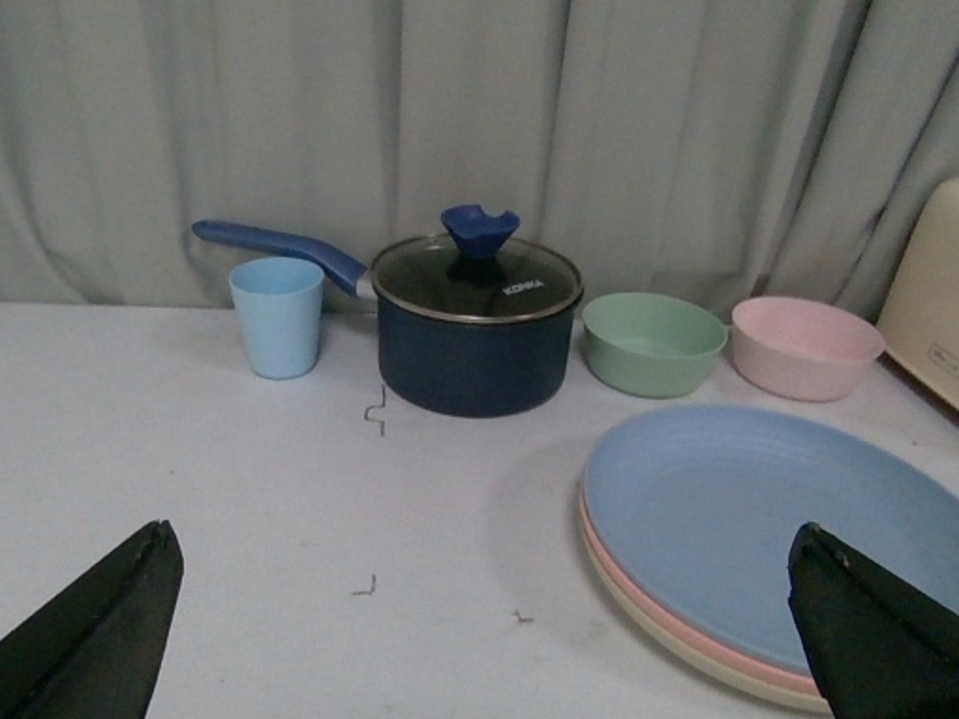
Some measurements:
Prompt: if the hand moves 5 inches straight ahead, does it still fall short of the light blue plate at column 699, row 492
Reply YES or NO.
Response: YES.

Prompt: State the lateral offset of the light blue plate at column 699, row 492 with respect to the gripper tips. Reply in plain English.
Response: Lining my fingers up with the light blue plate at column 699, row 492 takes a sideways move of 18.9 centimeters to the right.

